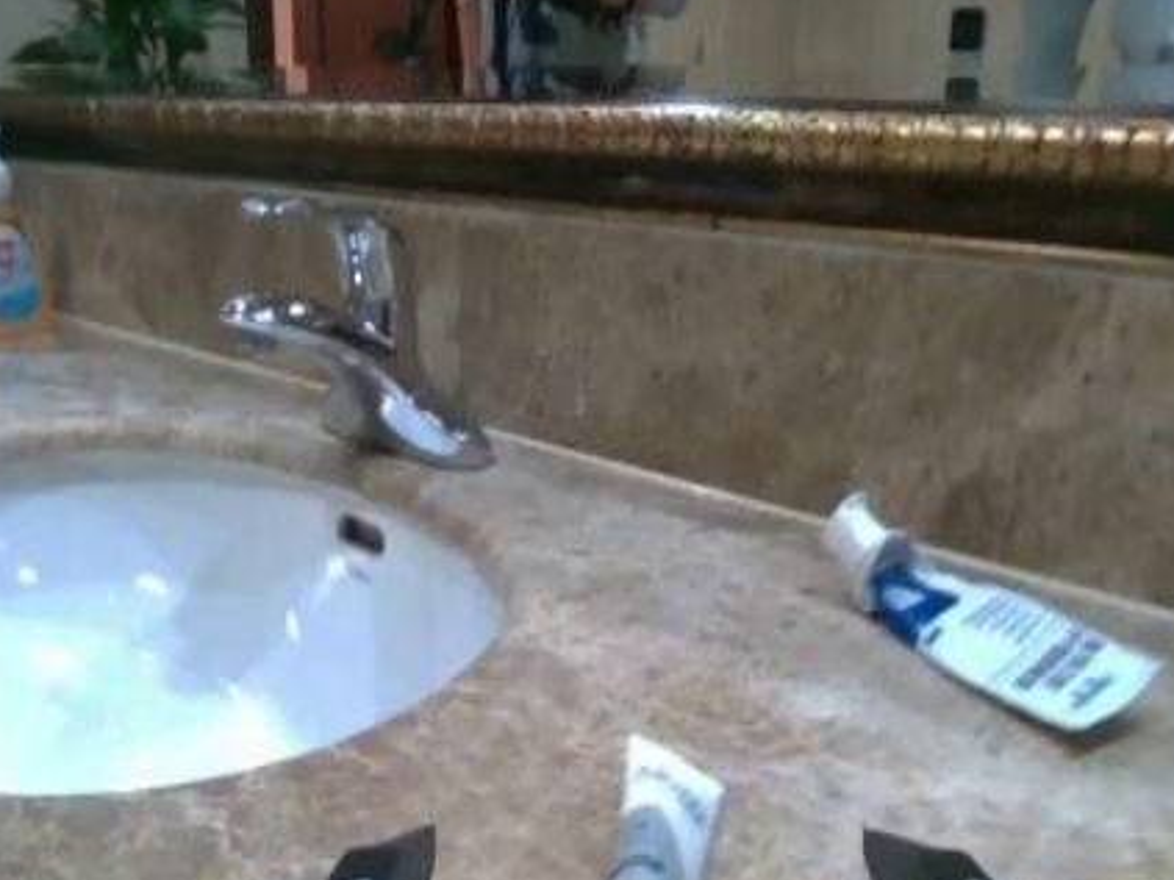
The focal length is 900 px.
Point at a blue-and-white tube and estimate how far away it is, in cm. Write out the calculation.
Location: (986, 637)
Edges: (828, 543), (1126, 709)
Apparent span = √((1126 - 828)² + (709 - 543)²) = 341 px
Physical span ≈ 14.3 cm
Depth = focal length · physical span / apparent span = 900 · 14.3 / 341 = 37.7 cm
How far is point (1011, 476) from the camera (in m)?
0.483
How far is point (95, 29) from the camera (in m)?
1.088
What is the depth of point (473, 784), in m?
0.307
